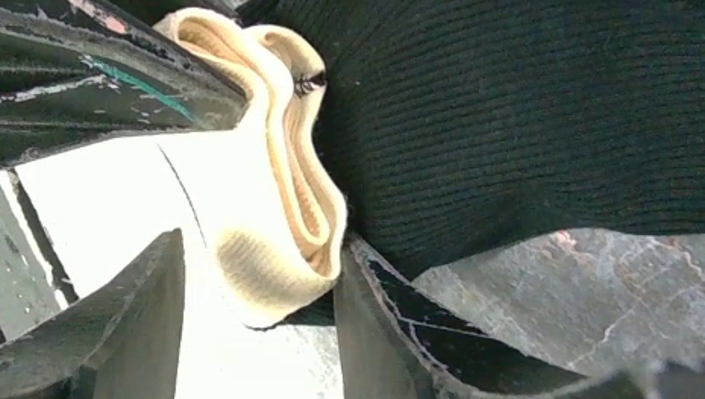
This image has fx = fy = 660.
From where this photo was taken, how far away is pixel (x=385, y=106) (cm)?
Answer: Pixel (x=385, y=106) sits about 13.2 centimetres away.
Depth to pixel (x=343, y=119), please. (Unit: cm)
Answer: About 13.8 centimetres from the camera.
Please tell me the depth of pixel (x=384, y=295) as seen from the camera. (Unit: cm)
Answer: That's 10.5 centimetres.
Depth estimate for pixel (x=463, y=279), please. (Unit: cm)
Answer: 15.4 centimetres from the camera.
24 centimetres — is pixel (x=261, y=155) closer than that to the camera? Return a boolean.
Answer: true
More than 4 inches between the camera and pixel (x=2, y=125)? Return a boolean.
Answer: true
